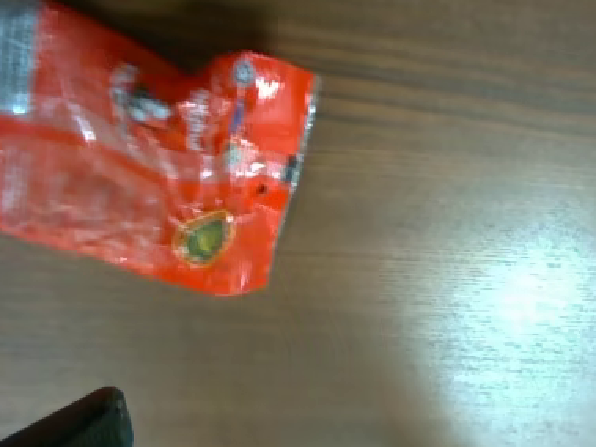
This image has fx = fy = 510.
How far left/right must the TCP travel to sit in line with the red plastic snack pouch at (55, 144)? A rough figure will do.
left by 12 centimeters
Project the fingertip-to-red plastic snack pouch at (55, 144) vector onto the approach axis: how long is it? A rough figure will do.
around 11 centimeters
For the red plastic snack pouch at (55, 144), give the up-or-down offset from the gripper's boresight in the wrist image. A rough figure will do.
up by 2 centimeters
